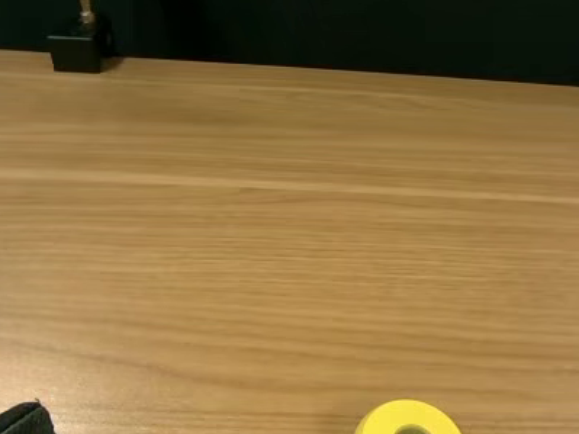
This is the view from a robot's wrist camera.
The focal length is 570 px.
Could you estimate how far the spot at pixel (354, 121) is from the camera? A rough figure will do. roughly 51cm
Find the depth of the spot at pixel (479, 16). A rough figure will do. roughly 66cm
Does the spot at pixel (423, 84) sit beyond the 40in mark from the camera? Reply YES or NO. NO
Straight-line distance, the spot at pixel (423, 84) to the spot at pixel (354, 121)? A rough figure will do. roughly 12cm
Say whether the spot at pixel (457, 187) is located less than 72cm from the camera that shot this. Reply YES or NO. YES
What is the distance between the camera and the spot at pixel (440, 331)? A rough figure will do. roughly 30cm
